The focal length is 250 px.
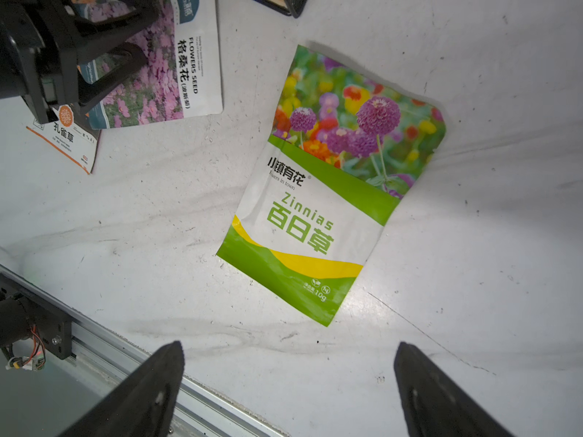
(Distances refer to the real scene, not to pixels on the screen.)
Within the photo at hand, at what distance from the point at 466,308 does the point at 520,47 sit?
0.520 ft

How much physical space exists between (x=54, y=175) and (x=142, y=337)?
0.229 metres

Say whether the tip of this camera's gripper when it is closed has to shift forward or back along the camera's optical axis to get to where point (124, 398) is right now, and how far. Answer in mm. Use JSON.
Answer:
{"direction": "back", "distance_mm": 30}

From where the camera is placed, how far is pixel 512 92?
0.151 meters

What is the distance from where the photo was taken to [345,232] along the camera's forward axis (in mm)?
193

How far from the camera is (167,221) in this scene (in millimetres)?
263

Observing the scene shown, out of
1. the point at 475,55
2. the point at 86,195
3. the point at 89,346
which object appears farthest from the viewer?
the point at 89,346

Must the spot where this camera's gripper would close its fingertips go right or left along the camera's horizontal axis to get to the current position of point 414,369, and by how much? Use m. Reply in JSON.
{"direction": "right", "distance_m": 0.042}

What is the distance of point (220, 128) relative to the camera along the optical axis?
0.735 feet

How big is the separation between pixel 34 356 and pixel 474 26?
24.63 inches

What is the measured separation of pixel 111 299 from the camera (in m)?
0.316

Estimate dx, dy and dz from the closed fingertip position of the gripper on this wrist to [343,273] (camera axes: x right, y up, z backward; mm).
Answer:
(43, 9, -105)

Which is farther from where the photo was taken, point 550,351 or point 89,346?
point 89,346

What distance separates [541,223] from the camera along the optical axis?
0.509ft

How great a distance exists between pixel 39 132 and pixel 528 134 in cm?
50.7

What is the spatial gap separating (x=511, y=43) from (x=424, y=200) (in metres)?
0.098

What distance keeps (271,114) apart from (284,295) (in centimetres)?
14.8

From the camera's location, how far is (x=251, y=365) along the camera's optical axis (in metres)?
0.251

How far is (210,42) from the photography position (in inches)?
8.47

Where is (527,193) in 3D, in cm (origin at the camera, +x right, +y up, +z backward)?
(14.9, 1.5, -15.6)

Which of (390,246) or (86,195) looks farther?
(86,195)

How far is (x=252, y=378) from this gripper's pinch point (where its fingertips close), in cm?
19.4

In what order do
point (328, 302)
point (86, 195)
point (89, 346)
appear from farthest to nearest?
point (89, 346), point (86, 195), point (328, 302)

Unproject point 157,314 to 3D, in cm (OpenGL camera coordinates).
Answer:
(-15.9, -10.6, -28.9)

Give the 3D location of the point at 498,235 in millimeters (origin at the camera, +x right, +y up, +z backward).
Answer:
(138, -11, -164)

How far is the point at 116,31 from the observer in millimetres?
189
